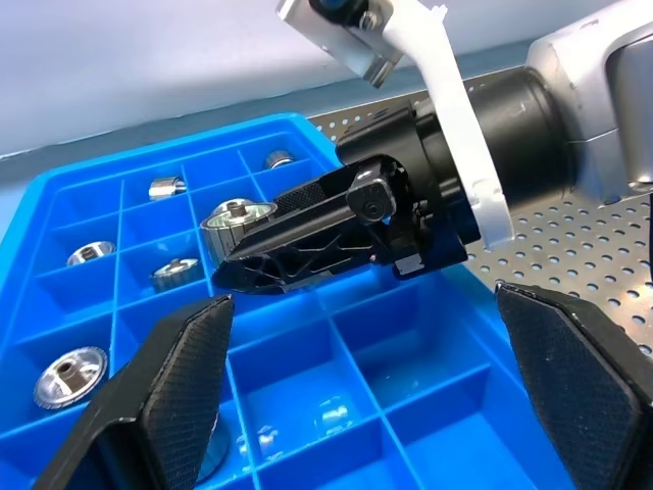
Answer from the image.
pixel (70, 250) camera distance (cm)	27.9
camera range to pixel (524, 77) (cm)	13.3
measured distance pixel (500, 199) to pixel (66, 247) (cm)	28.1
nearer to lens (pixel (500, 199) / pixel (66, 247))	pixel (500, 199)
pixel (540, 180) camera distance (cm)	13.7
